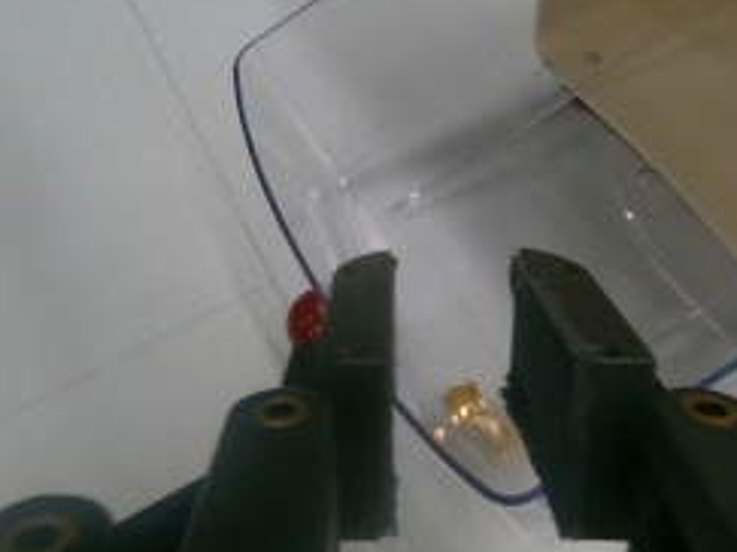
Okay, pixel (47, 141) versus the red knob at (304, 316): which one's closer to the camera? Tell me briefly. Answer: The red knob at (304, 316) is the nearer one.
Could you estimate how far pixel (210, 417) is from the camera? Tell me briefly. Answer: I'd estimate 17.7 centimetres.
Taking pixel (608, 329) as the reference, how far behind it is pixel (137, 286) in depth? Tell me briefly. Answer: Pixel (137, 286) is farther by 12.2 centimetres.
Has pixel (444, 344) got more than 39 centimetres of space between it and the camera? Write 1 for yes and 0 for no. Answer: 0
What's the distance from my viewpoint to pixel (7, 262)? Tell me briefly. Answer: About 21.2 centimetres from the camera.
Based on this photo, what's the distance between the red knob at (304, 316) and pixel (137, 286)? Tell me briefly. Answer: Looks like 8.1 centimetres.
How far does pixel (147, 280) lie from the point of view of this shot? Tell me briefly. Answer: Approximately 20.2 centimetres.
